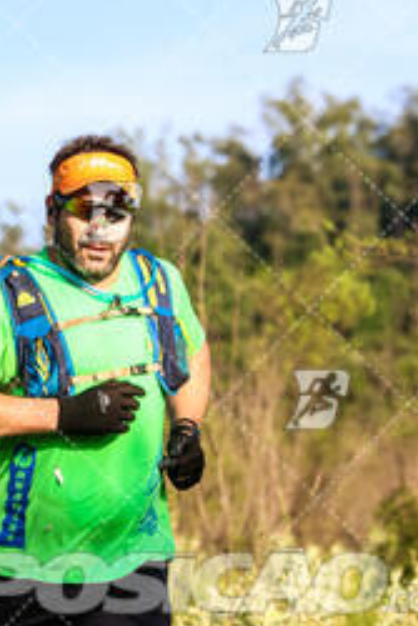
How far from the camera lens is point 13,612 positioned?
396 centimetres

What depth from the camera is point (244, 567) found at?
669 centimetres

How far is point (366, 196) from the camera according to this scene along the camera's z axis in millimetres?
23248

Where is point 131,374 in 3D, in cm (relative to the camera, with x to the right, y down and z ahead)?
(-21, 17, 402)

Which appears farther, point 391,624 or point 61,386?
point 391,624

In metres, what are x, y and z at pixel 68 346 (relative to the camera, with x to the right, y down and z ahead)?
(-0.38, 0.09, 3.99)

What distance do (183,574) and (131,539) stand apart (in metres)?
2.70

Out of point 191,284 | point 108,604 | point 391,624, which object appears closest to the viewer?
point 108,604

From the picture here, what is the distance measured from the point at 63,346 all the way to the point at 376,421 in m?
9.77

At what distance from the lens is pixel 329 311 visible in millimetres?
12023

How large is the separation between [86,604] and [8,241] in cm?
619

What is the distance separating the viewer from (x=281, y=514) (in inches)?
345

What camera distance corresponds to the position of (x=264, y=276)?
10.6 m

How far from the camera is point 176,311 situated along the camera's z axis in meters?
4.24

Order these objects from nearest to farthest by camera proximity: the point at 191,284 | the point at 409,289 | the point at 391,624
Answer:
the point at 391,624, the point at 191,284, the point at 409,289

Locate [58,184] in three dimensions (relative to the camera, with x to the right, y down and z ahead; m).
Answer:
(-0.42, -0.36, 4.13)

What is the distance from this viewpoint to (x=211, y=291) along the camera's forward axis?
928 cm

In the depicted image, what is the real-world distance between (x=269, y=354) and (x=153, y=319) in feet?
15.1

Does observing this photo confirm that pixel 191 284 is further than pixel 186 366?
Yes

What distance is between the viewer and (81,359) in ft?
13.0

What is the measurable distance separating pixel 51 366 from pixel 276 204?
15.2 m

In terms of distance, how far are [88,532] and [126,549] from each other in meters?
0.11

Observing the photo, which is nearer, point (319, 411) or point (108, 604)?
point (108, 604)
